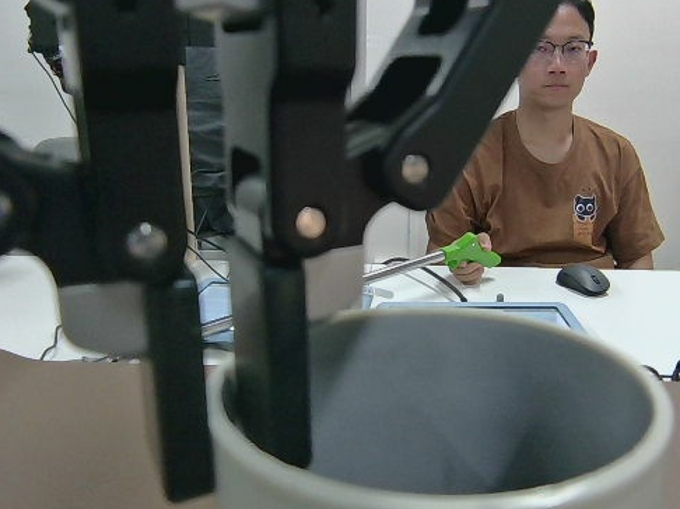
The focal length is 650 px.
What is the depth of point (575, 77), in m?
1.407
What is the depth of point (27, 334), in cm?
97.7
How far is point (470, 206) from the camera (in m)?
1.486
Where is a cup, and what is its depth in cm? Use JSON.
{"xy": [489, 442], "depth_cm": 15.8}
